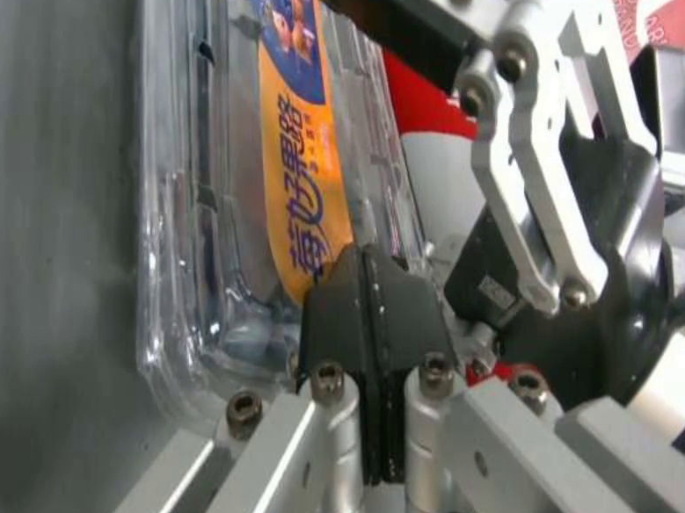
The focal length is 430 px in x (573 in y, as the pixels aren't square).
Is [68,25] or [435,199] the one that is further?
[435,199]

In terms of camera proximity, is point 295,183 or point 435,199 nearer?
point 295,183

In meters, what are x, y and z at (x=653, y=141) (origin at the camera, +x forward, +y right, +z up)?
(0.107, 0.077, 0.021)

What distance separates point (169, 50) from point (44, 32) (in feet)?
0.104

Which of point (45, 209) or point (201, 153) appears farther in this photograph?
point (201, 153)

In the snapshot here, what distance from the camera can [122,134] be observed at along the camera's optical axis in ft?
0.394

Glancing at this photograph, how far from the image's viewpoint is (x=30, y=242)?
0.091 metres

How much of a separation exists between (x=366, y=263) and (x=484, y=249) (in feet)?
0.134

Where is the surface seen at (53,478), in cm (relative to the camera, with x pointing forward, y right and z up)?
(8.3, -5.8, -3.3)

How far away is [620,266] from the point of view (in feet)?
0.319

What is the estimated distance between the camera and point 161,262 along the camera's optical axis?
0.350 feet

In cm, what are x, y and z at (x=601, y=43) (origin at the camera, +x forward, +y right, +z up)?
(9.2, 5.5, 3.4)

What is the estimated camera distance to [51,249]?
0.094m

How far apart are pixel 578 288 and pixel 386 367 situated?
0.045m

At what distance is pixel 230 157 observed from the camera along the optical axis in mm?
123

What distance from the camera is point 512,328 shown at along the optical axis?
0.476 ft

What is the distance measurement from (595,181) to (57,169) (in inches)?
5.05

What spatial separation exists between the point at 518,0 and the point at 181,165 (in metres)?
0.086

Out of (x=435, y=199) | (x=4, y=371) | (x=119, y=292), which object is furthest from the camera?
(x=435, y=199)

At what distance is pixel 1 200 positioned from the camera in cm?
8.8

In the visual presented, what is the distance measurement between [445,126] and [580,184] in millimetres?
231

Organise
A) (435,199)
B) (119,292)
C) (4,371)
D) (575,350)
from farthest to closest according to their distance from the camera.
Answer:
(435,199), (575,350), (119,292), (4,371)

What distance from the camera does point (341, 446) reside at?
87 mm
